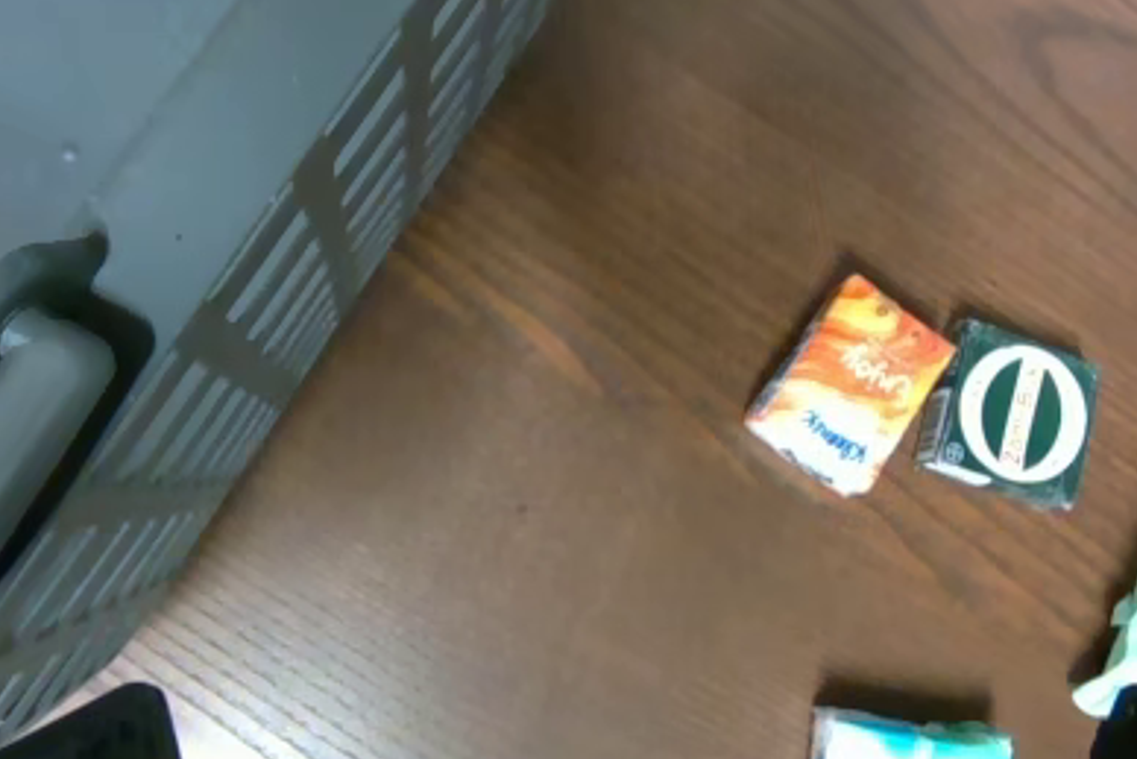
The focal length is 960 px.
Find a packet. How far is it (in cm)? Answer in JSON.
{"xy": [833, 414], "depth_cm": 36.7}
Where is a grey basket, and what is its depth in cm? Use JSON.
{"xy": [300, 124], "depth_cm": 11.0}
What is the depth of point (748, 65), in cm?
41.3
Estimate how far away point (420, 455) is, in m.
0.369
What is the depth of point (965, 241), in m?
0.420
